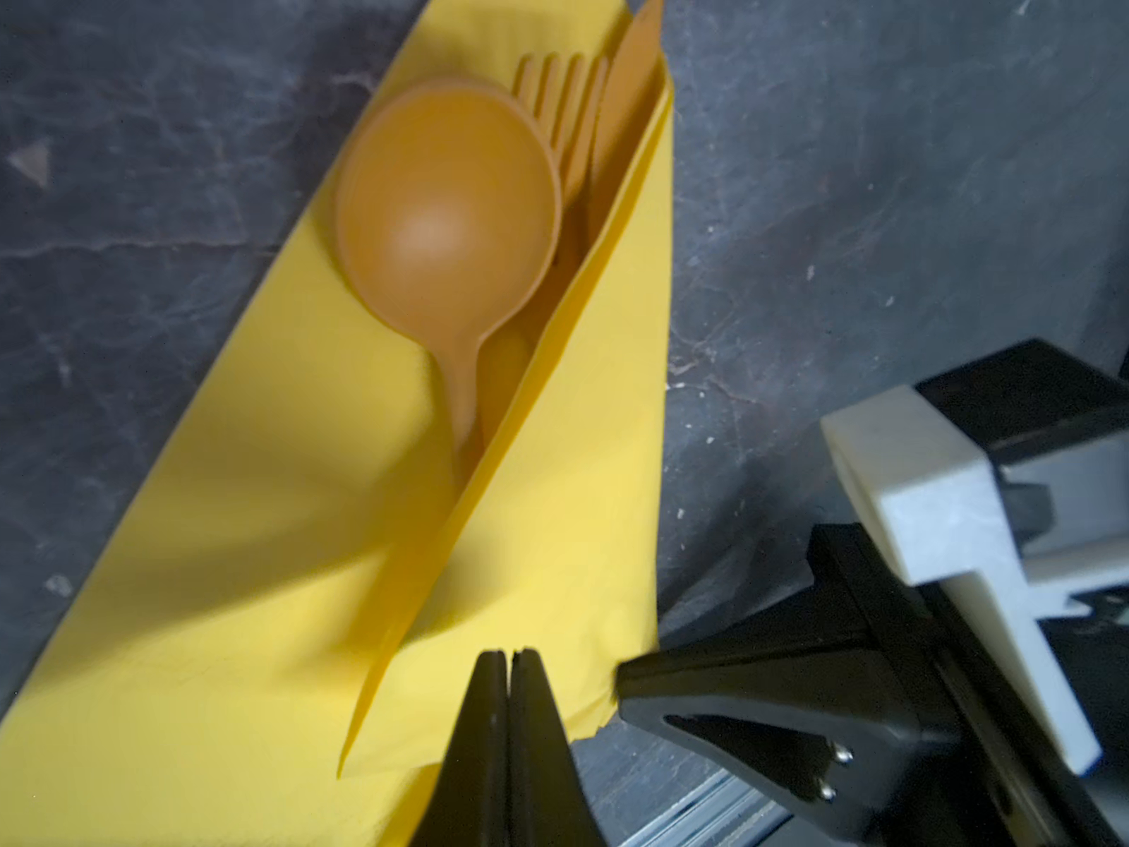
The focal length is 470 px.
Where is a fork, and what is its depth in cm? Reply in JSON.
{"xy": [561, 98], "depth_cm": 9.4}
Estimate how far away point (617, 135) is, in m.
0.098
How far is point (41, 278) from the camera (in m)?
0.073
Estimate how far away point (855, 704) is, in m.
0.130
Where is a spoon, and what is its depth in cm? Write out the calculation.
Position in the image: (448, 216)
Opposite edges: (334, 228), (527, 299)
Size in the image = sqrt((527 - 334)**2 + (299 - 228)**2) = 206 px
Physical size ~ 3.8 cm
Depth = focal length * physical size / size in the image = 470 * 3.8 / 206 = 8.7 cm
